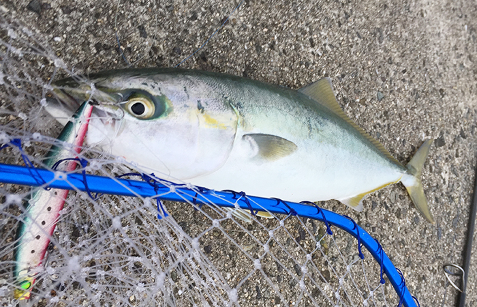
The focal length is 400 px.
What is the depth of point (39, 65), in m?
0.41
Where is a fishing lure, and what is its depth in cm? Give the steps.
Position in the image: (46, 208)
Endpoints: (15, 297), (86, 101)
Apparent size = sqrt((86 - 15)^2 + (297 - 101)^2) = 208 px
Real size: about 16.8 cm
Depth = focal length * real size / apparent size = 400 * 16.8 / 208 = 32.3 cm
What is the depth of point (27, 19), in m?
0.41
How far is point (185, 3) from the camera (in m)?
0.48
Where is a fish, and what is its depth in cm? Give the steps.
Position in the image: (240, 134)
Endpoints: (54, 93), (420, 174)
Apparent size = sqrt((420 - 54)^2 + (174 - 93)^2) = 375 px
Real size: about 35.3 cm
Depth = focal length * real size / apparent size = 400 * 35.3 / 375 = 37.7 cm
